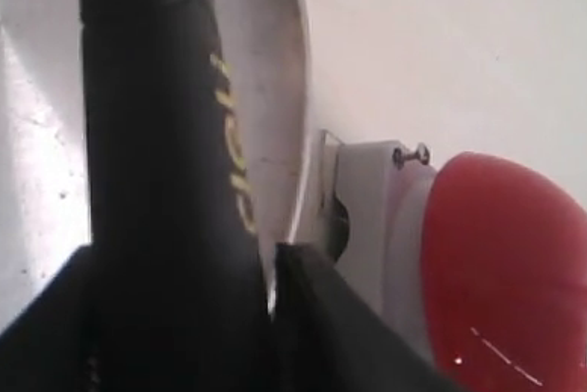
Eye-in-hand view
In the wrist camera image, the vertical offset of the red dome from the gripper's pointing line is 62mm down.
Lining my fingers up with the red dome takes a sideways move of 94mm right.
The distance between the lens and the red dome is 221mm.
